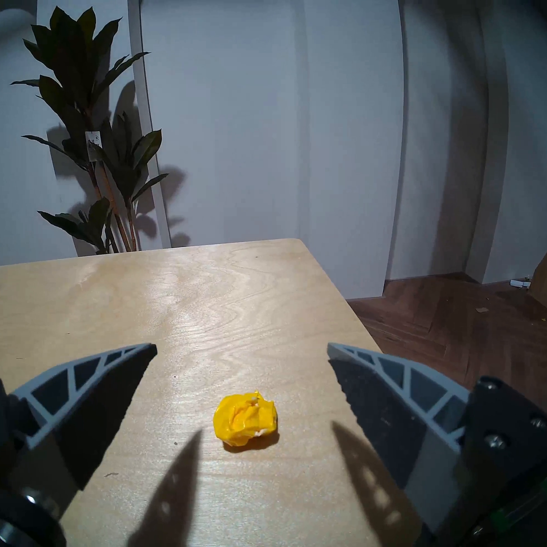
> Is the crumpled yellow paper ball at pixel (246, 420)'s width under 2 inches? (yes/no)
Yes.
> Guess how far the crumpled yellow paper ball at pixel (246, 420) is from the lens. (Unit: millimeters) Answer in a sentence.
Along the camera's viewing axis, the crumpled yellow paper ball at pixel (246, 420) is 138 millimeters out.
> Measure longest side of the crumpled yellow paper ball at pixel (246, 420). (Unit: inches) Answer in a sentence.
A ruler laid along the crumpled yellow paper ball at pixel (246, 420) would read about 1.4 inches.
